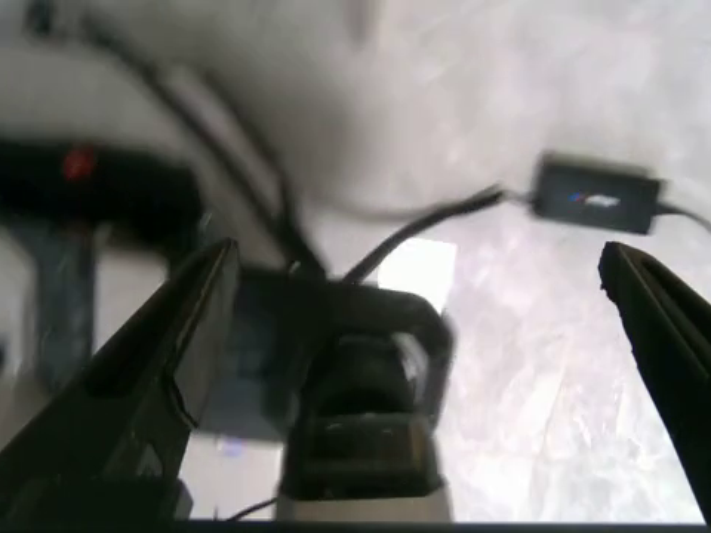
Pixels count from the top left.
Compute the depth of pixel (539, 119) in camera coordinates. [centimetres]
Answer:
Around 74.0 centimetres.
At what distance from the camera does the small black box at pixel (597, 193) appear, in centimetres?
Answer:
About 70.9 centimetres.
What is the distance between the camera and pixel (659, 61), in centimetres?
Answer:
It's about 72.0 centimetres away.
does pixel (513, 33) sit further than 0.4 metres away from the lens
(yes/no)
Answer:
Yes
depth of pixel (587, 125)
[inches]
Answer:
Estimated at 29.1 inches.
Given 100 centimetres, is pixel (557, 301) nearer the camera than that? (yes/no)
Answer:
Yes
